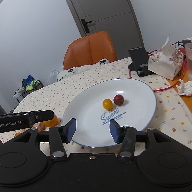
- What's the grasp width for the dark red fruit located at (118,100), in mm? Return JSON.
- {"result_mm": 26}
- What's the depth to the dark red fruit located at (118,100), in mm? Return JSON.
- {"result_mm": 254}
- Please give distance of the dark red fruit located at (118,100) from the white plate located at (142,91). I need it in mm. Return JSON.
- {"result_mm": 59}
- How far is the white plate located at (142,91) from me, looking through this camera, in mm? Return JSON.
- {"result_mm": 240}
